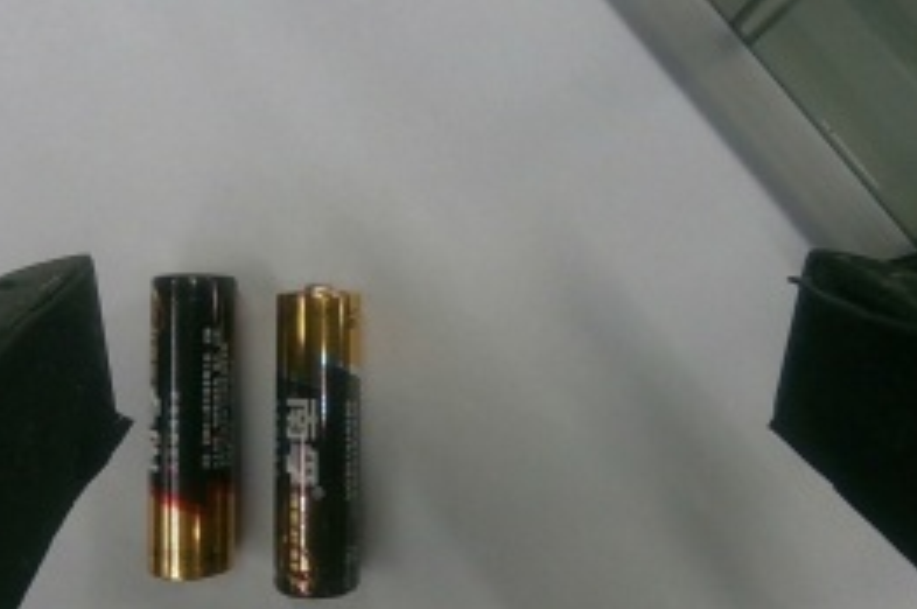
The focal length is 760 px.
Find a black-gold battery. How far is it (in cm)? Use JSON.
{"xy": [320, 313], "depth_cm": 12.1}
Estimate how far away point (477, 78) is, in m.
0.134
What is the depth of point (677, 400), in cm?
12.9
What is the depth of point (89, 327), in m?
0.096
